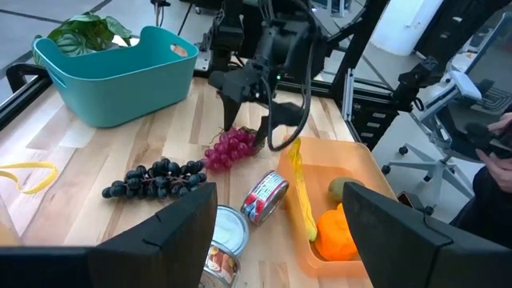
**Question:** In the wrist camera's image, what's the vertical gap between the kiwi located at <334, 192> and the gripper's pointing direction?
**Answer:** Looking through the wrist camera, the vertical separation between the gripper's forward line and the kiwi located at <334, 192> is 19.4 centimetres down.

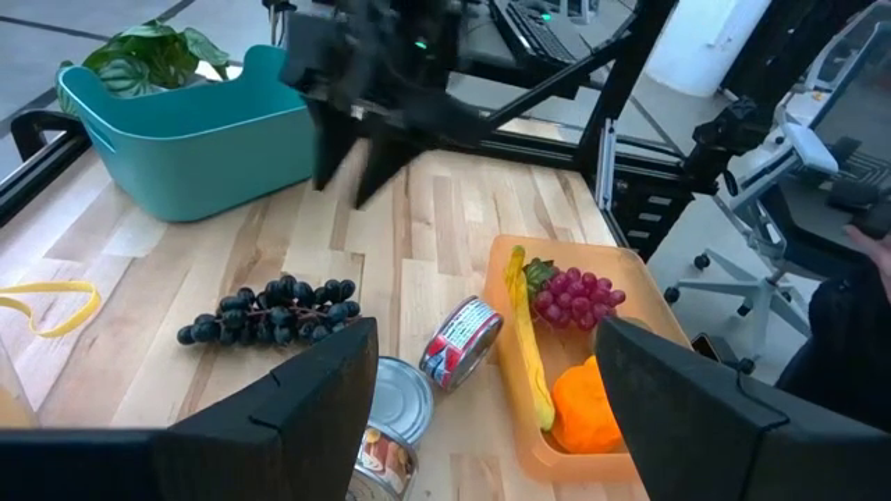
**Question:** In the wrist camera's image, what's the vertical gap between the tray located at <549, 465> and the gripper's pointing direction?
**Answer:** Looking through the wrist camera, the vertical separation between the gripper's forward line and the tray located at <549, 465> is 22.3 centimetres down.

